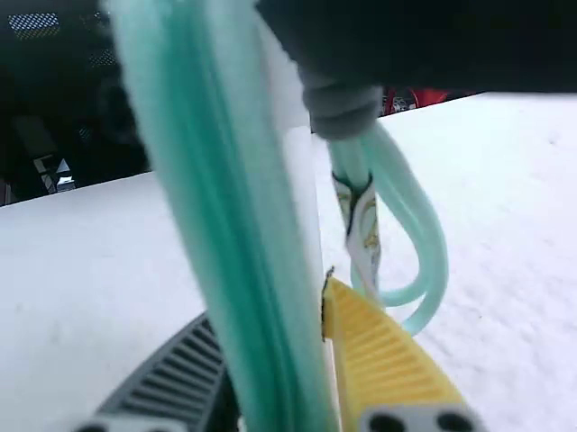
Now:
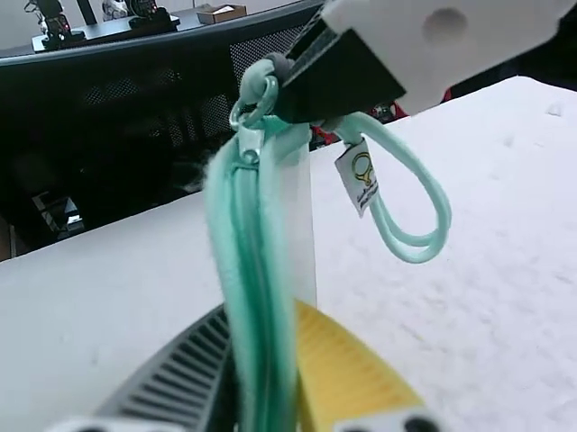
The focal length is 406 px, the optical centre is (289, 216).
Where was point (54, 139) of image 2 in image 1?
[52, 86]
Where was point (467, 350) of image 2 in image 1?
[505, 371]
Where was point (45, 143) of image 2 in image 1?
[42, 89]
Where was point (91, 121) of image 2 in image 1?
[94, 70]
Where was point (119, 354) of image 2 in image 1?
[88, 327]
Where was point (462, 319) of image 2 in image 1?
[500, 334]
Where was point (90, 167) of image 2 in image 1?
[89, 123]
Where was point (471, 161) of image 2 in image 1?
[511, 159]
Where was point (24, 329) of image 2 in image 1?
out of view
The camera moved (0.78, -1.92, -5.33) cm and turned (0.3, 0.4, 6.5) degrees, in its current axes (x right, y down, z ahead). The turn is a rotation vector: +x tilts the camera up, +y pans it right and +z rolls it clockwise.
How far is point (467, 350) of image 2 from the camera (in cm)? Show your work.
Match in image 1: (505, 371)
Lens distortion: small
Corrected for the turn = (505, 371) rotated by (-0.3, -0.4, -6.5) degrees = (518, 348)
Disparity in x = 518 - 467 = 51 px
Pixels from centre = 518 - 289 = 229 px
Depth = (focal length * move right - pixels from centre * move ahead) / disparity = (406 * 0.78 - 229 * (-5.33)) / 51 = (316.68 - (-1220.57)) / 51 = 1537.25 / 51 = 30.1 cm
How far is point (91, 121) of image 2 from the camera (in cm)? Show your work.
Match in image 1: (94, 70)
Lens distortion: small
Corrected for the turn = (94, 70) rotated by (-0.3, -0.4, -6.5) degrees = (76, 95)
Disparity in y = 95 - 121 = -26 px
Pixels from centre = 95 - 216 = -121 px
Depth = (focal length * move down - pixels from centre * move ahead) / disparity = (406 * (-1.92) - (-121) * (-5.33)) / (-26) = (-779.52 - 644.93) / (-26) = -1424.45 / (-26) = 54.8 cm
